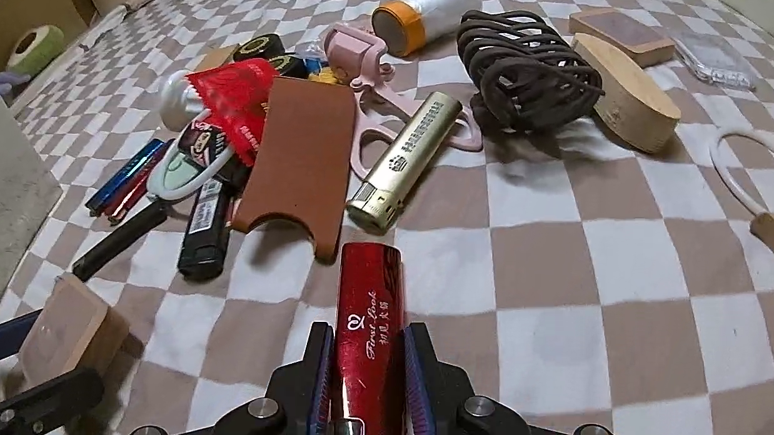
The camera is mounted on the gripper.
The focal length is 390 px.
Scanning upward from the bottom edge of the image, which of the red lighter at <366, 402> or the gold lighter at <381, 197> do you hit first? the red lighter
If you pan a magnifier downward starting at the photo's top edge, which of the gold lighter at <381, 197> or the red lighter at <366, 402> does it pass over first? the gold lighter
